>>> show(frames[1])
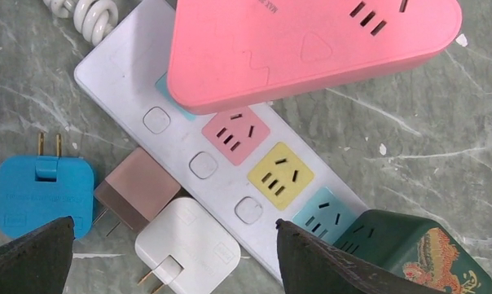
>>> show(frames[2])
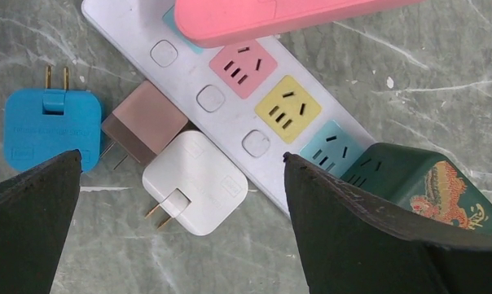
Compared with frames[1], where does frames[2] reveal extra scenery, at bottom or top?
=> Bottom
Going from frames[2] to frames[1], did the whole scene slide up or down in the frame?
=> Down
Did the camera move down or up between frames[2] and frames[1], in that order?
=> Up
